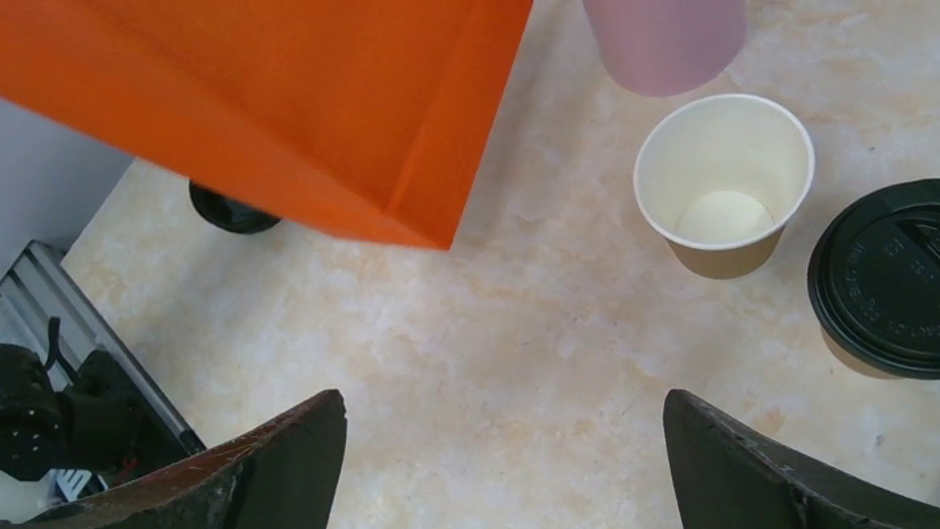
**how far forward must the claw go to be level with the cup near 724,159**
about 8.5 in

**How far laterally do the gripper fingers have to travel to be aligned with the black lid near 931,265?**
7.1 in to the right

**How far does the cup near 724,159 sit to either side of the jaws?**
5.0 in to the right

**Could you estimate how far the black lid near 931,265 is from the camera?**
about 9.5 in

